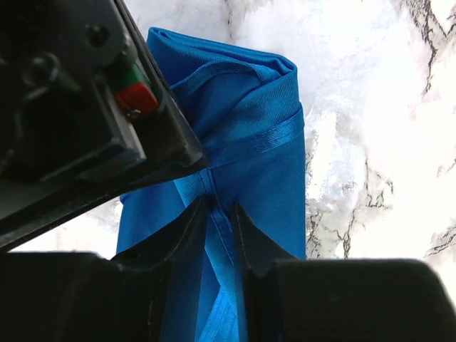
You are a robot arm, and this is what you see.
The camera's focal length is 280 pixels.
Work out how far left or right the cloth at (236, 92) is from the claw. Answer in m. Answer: 0.010m right
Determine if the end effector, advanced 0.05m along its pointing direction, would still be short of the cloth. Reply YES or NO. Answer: NO
